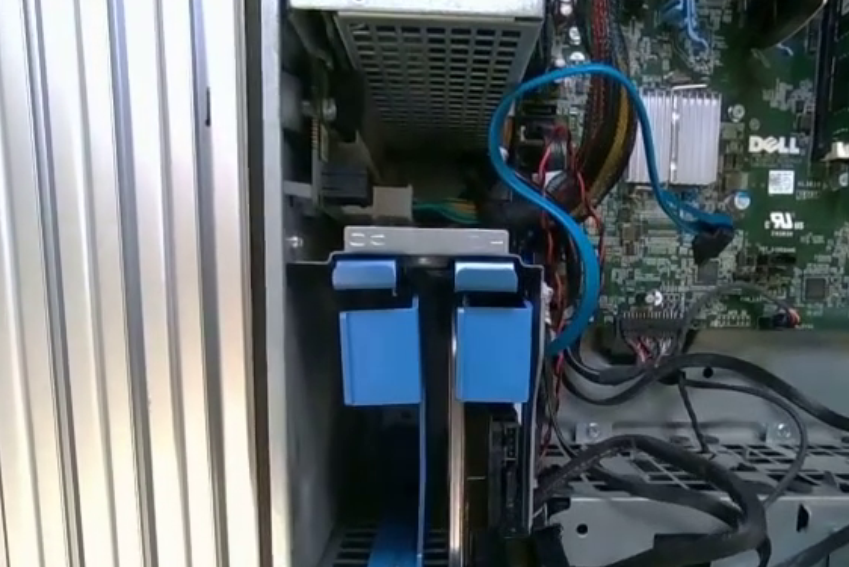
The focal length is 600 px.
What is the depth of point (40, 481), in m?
0.314
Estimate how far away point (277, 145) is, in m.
0.144
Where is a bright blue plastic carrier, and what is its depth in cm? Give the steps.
Position in the image: (491, 350)
Endpoints: (493, 262), (493, 402)
Apparent span = 402 - 262 = 140 px
Actual span ≈ 3.9 cm
Depth = focal length * actual span / apparent span = 600 * 3.9 / 140 = 16.7 cm
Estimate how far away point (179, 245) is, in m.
0.308
